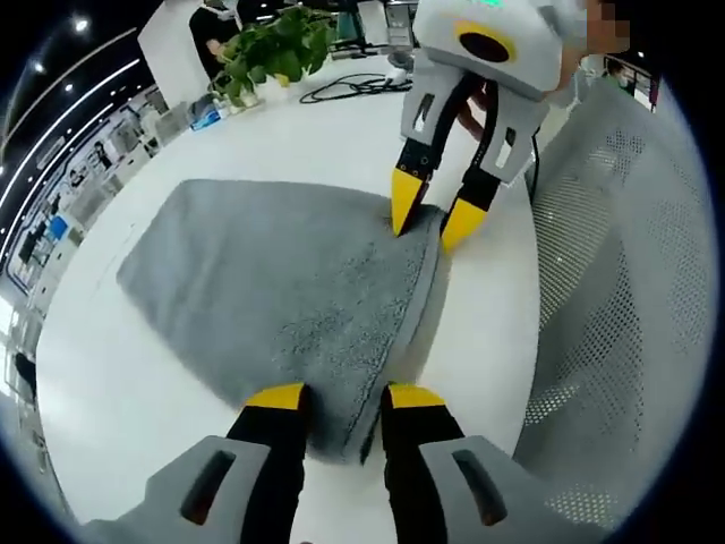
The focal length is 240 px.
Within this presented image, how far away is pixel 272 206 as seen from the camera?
0.22 metres

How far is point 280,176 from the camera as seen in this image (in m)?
0.27

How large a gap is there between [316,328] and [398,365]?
54mm

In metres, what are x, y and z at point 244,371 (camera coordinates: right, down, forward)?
(-0.072, 0.061, 0.135)

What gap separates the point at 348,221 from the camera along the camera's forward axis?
0.19 m

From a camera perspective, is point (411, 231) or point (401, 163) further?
point (411, 231)

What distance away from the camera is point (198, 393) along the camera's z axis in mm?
134

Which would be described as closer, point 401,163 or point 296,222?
point 401,163

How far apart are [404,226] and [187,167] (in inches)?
19.74

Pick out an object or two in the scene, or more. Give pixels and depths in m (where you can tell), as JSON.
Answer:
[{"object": "white table", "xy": [113, 385]}, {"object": "black cable", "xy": [351, 85]}, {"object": "potted plant", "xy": [272, 51]}, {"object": "grey towel", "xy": [272, 272], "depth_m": 0.176}]

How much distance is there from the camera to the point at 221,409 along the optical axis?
0.13 metres

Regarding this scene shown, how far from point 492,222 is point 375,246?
106 millimetres

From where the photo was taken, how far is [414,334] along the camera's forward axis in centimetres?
13.8

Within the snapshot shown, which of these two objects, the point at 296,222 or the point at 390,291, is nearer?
the point at 390,291

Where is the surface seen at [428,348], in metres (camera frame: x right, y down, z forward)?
(0.044, 0.043, 0.134)

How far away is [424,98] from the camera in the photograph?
12.8cm

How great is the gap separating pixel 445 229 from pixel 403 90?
462mm

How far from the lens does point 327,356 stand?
0.13 meters
